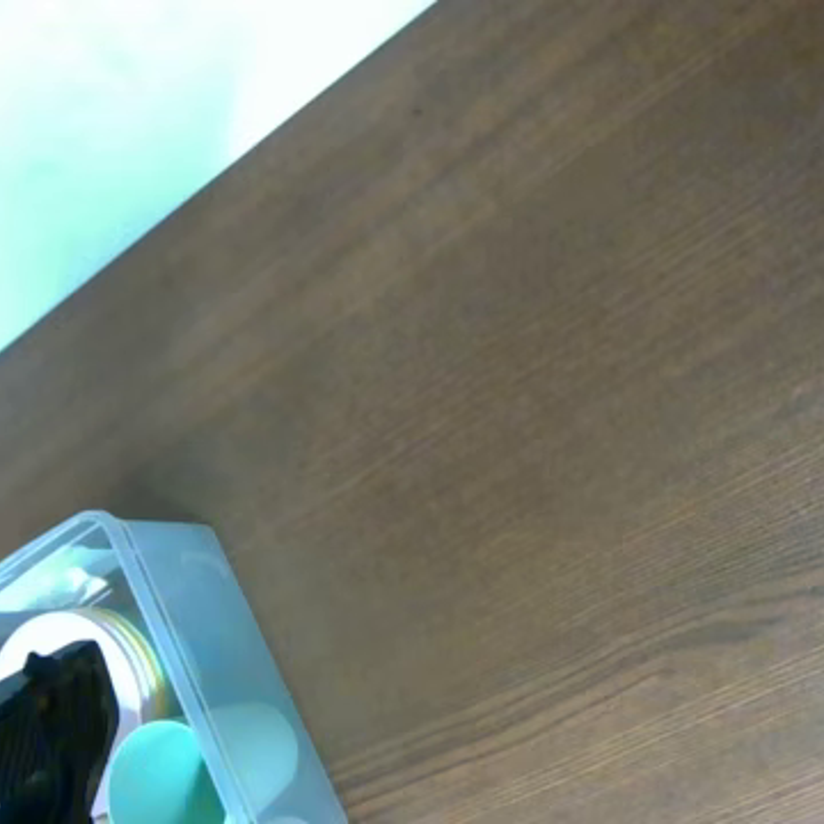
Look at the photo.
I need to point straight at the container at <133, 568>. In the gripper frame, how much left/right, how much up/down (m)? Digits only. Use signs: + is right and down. [-0.182, 0.172]
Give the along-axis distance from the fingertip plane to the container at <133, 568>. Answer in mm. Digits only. 253
